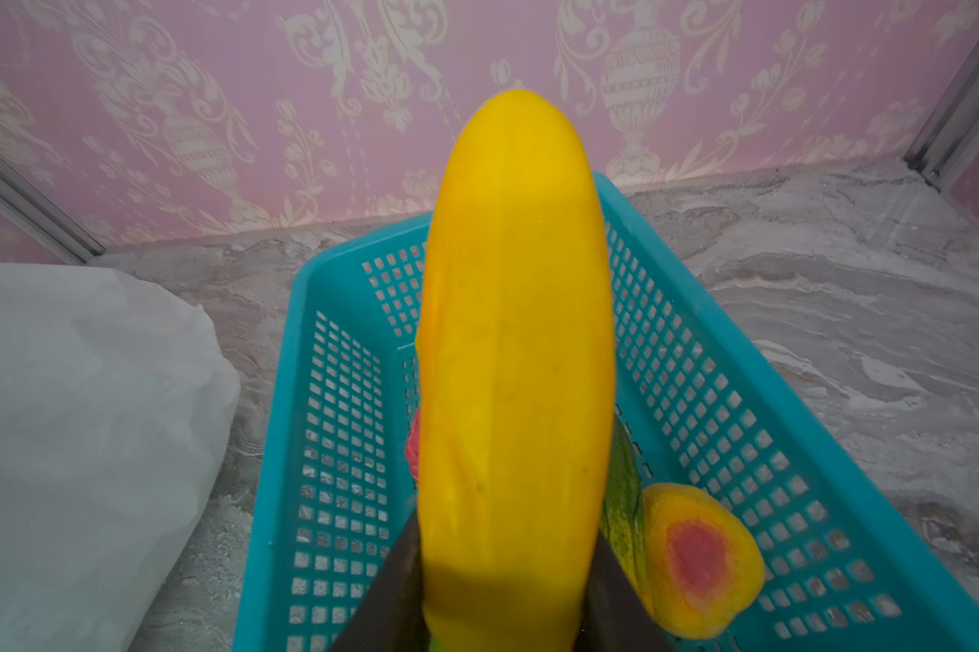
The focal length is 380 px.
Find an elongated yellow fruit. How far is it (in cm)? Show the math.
Pixel: (514, 344)
Endpoints: (420, 371), (613, 371)
Apparent size = 613 - 420 = 193 px
Real size ~ 4.4 cm
Distance from the camera = focal length * real size / apparent size = 380 * 4.4 / 193 = 8.7 cm
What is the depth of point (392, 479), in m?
0.294
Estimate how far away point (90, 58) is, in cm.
44.7
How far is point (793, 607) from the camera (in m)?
0.189
